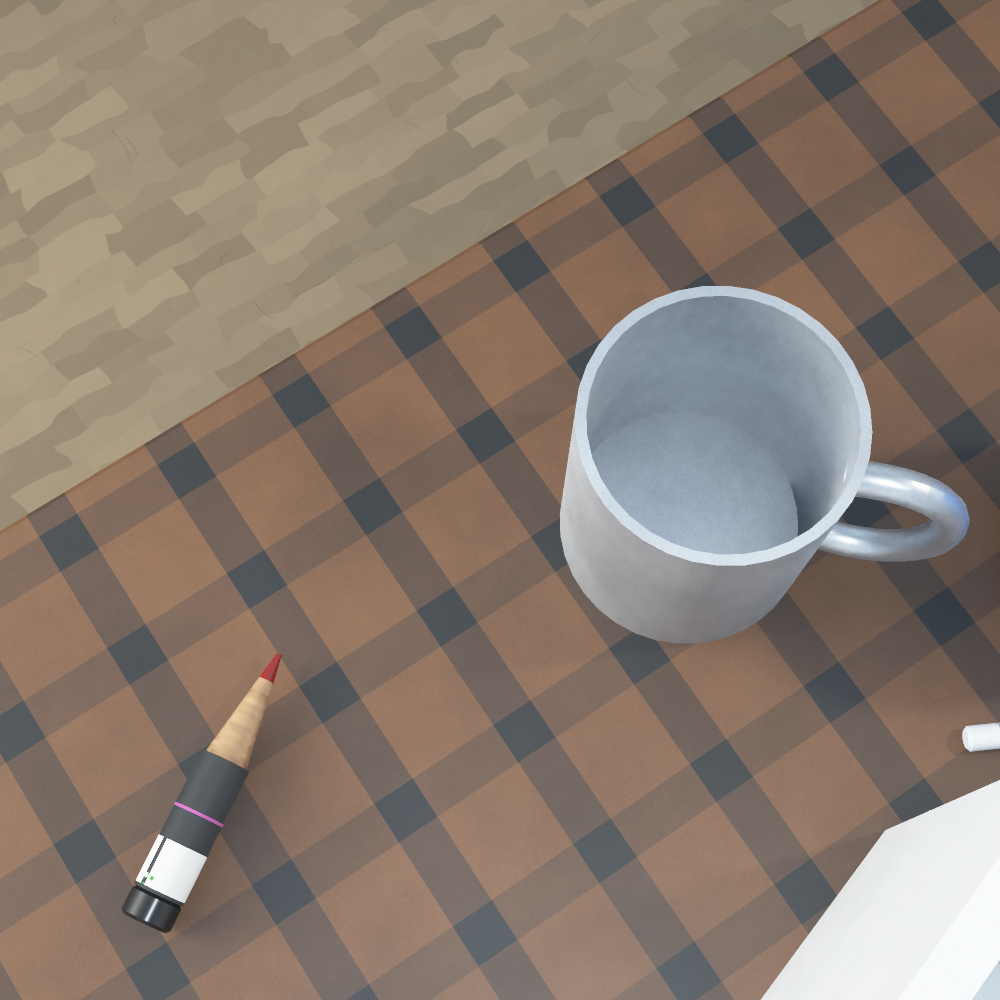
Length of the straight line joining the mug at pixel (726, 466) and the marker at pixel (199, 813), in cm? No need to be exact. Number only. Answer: 19
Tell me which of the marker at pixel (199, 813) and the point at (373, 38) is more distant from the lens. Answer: point at (373, 38)
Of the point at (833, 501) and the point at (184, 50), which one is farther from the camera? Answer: point at (184, 50)
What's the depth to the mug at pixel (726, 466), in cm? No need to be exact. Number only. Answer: 53
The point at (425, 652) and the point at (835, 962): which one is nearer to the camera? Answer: point at (835, 962)
